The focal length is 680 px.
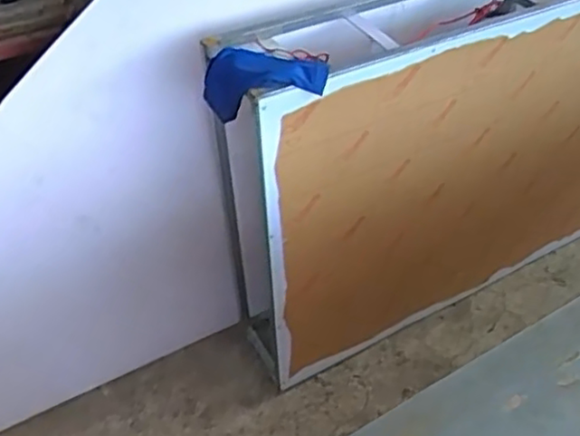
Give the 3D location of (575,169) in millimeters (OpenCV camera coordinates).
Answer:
(703, -118, 1638)

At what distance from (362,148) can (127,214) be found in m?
0.490

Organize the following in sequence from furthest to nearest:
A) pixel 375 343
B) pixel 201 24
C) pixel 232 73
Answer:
1. pixel 375 343
2. pixel 201 24
3. pixel 232 73

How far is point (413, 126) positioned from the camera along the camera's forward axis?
4.152 ft

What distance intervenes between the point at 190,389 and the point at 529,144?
929mm

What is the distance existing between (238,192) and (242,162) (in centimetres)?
10.7

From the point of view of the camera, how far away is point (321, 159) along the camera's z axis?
3.888 ft

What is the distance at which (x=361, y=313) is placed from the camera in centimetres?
151.9

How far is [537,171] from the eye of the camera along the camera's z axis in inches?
60.83

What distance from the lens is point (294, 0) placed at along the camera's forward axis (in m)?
1.211

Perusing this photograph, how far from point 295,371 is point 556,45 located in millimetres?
874

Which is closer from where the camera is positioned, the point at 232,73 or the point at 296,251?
the point at 232,73

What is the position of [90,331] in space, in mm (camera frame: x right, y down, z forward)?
(-449, 256, 1591)

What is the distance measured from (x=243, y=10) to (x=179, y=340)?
831 millimetres

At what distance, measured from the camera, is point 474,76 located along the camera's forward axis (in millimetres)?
1248

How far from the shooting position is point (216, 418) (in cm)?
151.2

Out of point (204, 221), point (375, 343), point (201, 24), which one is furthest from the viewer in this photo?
point (375, 343)

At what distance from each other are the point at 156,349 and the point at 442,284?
2.313 ft

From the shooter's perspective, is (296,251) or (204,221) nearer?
(296,251)

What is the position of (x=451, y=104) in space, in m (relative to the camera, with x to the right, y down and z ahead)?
(0.306, -0.214, 1.270)

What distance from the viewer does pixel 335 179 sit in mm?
1239

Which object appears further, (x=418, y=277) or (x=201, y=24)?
(x=418, y=277)

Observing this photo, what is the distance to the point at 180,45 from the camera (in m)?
1.218
